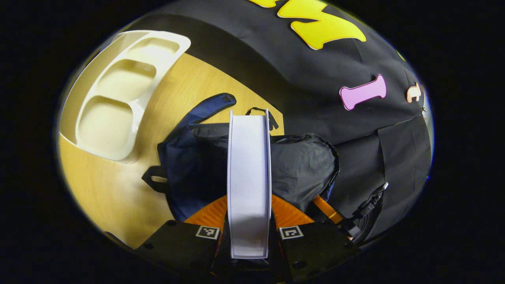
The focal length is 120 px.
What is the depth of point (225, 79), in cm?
41.8
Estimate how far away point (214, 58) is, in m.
0.33
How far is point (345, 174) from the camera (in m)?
0.65
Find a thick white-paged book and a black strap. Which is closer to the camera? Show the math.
Thick white-paged book: pixel (249, 176), depth ~ 10.6 cm
Black strap: pixel (272, 123), depth ~ 55.7 cm
Depths: 10.6 < 55.7
Answer: thick white-paged book
